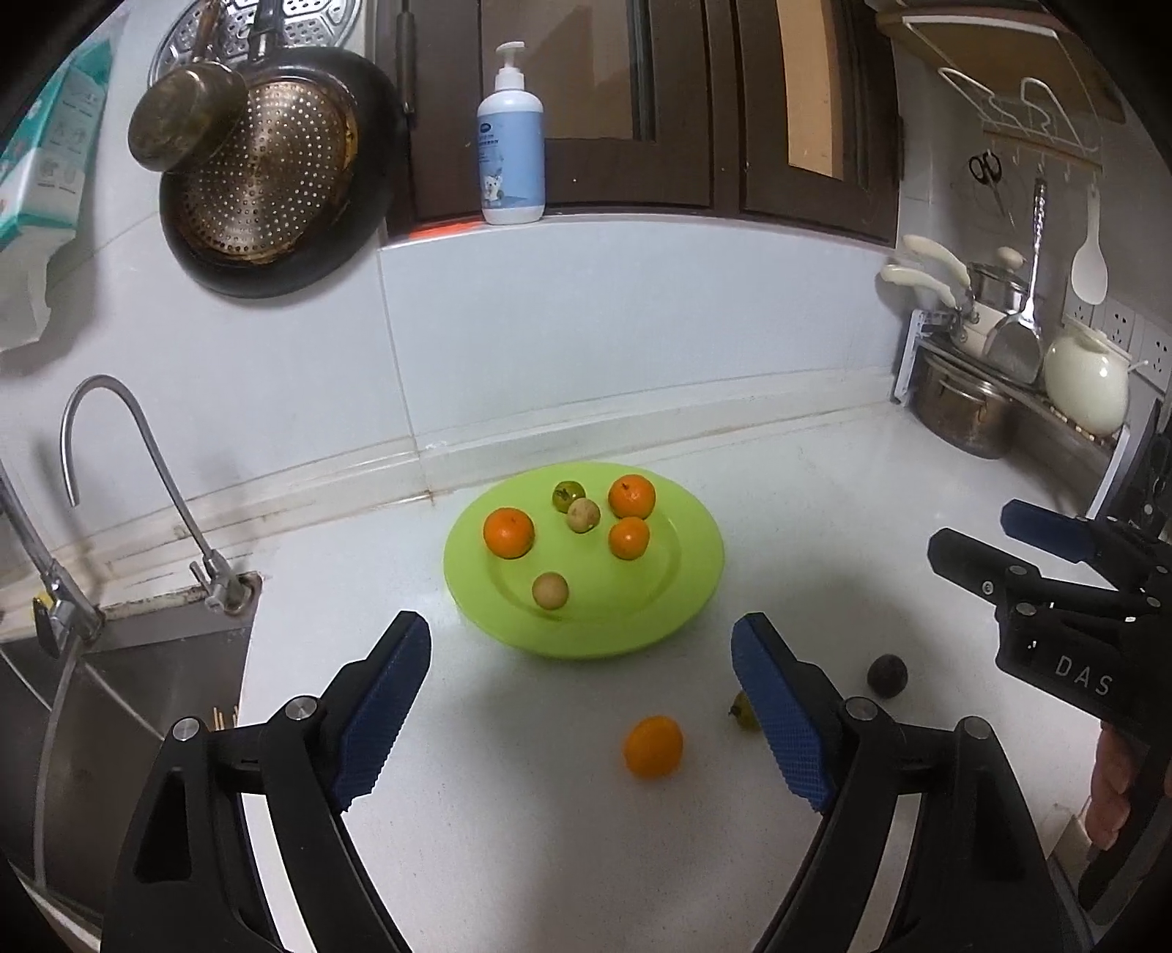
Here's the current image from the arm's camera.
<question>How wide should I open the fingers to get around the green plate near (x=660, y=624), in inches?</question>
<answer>Looks like 8 inches.</answer>
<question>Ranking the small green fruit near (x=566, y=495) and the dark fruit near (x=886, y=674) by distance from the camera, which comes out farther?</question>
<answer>The more distant is the small green fruit.</answer>
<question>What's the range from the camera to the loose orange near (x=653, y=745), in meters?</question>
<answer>The camera is 0.21 meters from the loose orange near (x=653, y=745).</answer>
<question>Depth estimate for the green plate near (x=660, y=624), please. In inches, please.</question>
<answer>Somewhere near 11 inches.</answer>
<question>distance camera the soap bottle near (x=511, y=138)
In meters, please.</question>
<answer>Close to 0.29 meters.</answer>
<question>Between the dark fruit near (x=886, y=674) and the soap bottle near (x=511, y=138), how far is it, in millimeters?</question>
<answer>They're about 495 millimeters apart.</answer>
